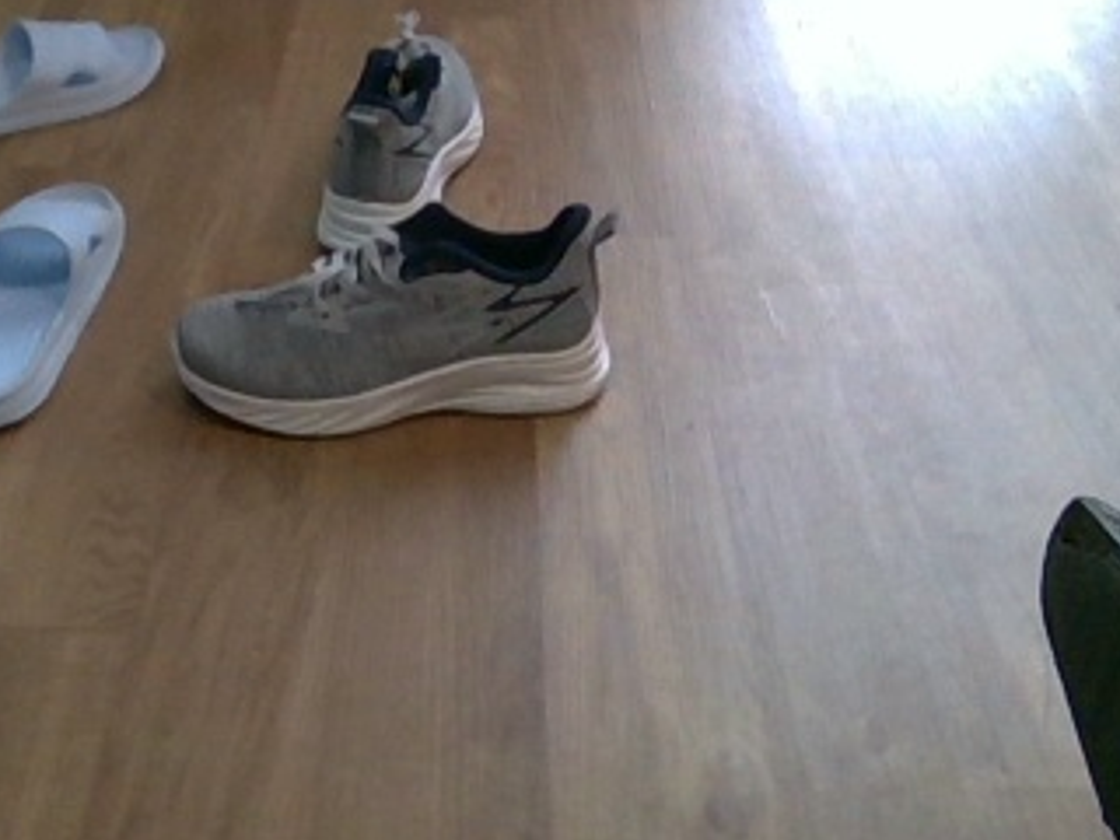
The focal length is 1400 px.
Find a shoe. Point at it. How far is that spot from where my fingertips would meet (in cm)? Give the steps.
Where the fingertips would meet: at (467, 532), depth ≈ 10.0 cm
Shoe: at (446, 316), depth ≈ 82.0 cm
Forward = object depth − fingertip depth = 82.0 − 10.0 = 72.0 cm
Right of the fingertips ≈ 4.4 cm
Down from the fingertips ≈ 3.4 cm
Distance = √(forward² + right² + down²) = √(72.0² + 4.4² + 3.4²) = 72.2 cm
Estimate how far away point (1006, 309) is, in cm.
90.7
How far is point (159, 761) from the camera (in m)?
0.642
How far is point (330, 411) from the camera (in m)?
0.812
